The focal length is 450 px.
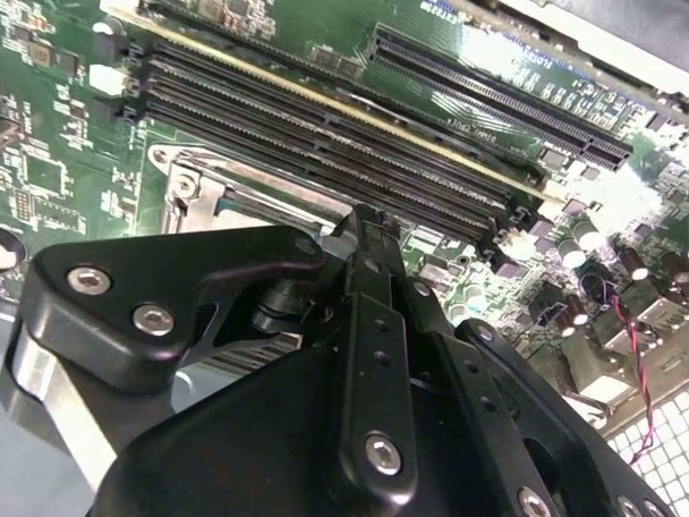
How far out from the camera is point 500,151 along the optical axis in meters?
0.156

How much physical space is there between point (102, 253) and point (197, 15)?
0.320 feet

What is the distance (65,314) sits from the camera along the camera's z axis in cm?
6.3

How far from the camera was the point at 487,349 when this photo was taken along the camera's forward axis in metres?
0.113

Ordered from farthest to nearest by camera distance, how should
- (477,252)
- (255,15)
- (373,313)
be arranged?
(477,252)
(255,15)
(373,313)

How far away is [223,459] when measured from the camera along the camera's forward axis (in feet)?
0.192

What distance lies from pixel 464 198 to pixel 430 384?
89 millimetres

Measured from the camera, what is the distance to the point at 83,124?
16.3cm

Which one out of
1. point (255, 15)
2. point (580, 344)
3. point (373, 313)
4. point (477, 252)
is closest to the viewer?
point (373, 313)

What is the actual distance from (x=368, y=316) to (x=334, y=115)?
0.084 metres

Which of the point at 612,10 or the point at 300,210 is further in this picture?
the point at 300,210

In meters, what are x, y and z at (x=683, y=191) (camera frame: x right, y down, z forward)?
(0.120, -0.024, 0.159)

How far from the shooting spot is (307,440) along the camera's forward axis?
2.65 inches

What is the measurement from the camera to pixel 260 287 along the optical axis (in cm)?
10.4

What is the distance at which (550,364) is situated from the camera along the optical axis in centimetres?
20.2

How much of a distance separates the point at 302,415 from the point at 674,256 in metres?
0.170

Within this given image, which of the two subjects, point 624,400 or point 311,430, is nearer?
point 311,430

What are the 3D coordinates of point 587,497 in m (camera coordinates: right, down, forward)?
(0.044, 0.044, 0.082)

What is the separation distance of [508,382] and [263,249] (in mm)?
64

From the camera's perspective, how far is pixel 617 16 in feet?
0.228

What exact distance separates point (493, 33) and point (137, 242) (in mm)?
117

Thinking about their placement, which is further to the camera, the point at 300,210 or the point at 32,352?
the point at 300,210

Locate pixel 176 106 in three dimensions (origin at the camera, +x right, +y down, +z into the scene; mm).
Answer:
(-58, -53, 154)
